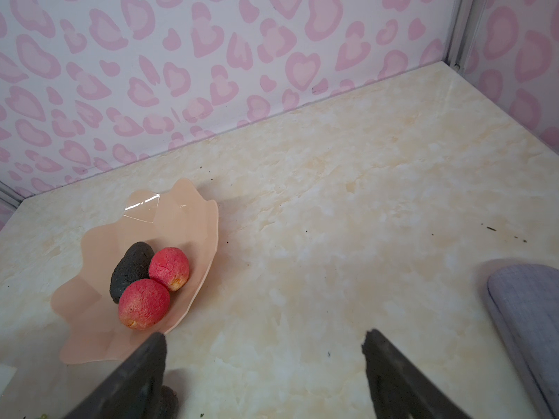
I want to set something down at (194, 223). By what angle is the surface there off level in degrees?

about 37 deg

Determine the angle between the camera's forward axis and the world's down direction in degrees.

about 40 deg

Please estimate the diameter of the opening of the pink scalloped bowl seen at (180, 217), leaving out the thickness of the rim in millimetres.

about 230 millimetres

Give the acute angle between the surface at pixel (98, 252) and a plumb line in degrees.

about 41 deg

